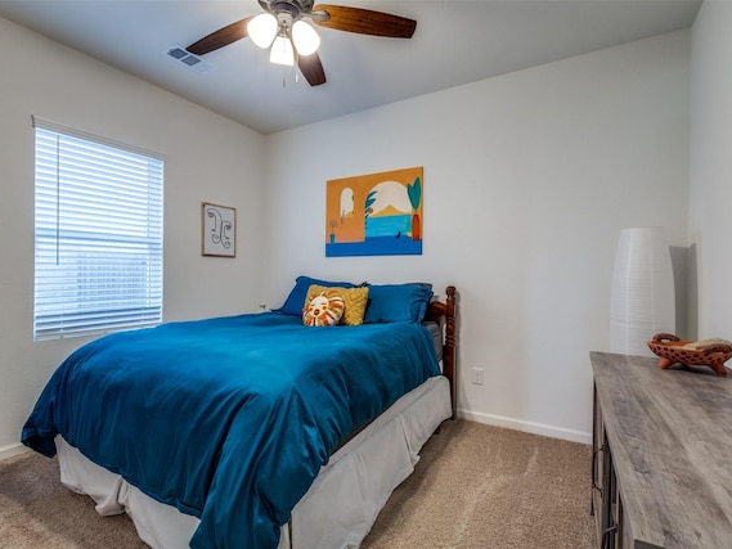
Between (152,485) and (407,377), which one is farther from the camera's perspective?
(407,377)

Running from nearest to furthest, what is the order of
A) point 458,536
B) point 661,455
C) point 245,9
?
point 661,455, point 458,536, point 245,9

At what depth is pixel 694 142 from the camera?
2.13 meters

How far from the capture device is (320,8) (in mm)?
1693

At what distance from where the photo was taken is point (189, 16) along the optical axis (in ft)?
6.72

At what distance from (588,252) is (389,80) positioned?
6.27 ft

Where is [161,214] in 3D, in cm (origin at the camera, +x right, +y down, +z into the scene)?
(-172, -51, 294)

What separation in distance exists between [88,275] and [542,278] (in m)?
3.21

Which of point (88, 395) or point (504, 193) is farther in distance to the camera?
point (504, 193)

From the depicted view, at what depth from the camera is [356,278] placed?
3317 millimetres

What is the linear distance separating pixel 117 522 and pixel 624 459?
6.49 feet

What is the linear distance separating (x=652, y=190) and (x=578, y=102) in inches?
30.1

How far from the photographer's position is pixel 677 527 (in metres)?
0.51

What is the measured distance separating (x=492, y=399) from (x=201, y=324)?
2.19 meters

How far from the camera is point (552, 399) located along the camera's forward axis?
2.56 m

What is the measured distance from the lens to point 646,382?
3.90 ft

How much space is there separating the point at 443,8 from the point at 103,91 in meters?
2.39

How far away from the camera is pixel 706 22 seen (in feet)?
6.26

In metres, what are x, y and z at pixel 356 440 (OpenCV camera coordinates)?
(-0.04, 0.76, 1.64)

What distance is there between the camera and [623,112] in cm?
239

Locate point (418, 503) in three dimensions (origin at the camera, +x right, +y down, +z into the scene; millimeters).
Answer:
(255, 1124, 1771)

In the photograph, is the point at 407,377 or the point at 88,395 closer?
the point at 88,395

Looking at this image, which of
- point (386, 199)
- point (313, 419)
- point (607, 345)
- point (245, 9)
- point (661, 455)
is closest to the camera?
point (661, 455)
